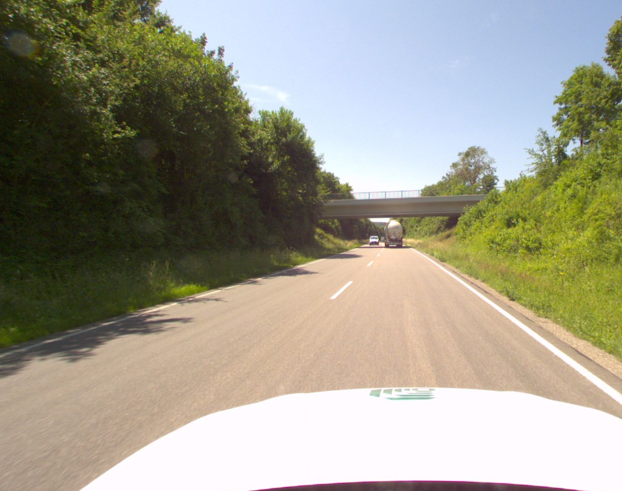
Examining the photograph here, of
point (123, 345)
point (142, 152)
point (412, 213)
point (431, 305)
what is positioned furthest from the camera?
point (412, 213)

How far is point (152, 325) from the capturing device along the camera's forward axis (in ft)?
27.4

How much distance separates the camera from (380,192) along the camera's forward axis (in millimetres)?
59704

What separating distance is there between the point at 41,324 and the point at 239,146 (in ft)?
56.0

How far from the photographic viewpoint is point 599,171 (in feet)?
80.4

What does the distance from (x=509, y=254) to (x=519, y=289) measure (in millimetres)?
15600

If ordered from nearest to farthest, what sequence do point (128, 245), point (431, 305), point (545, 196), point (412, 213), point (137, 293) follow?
point (431, 305), point (137, 293), point (128, 245), point (545, 196), point (412, 213)

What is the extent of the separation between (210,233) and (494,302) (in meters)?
17.1

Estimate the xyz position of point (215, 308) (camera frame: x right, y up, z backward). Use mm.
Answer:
(-2024, -1399, -9981)

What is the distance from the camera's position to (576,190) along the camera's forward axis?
24.9 m

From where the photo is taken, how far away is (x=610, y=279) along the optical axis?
10.0m

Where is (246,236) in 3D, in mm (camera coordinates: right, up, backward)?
(-4277, 645, -31114)

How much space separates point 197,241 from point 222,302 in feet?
41.3

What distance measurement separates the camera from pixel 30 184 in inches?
542

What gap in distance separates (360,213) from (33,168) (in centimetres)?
5217

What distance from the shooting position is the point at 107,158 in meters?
17.1

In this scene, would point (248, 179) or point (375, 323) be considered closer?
point (375, 323)

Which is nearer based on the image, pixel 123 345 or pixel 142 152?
pixel 123 345

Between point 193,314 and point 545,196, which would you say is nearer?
point 193,314

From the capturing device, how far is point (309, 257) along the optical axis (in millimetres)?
32463

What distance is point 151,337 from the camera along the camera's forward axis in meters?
7.36

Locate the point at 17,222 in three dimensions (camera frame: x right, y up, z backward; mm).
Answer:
(-7847, 666, -13282)

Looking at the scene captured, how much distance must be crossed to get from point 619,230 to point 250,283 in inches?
535
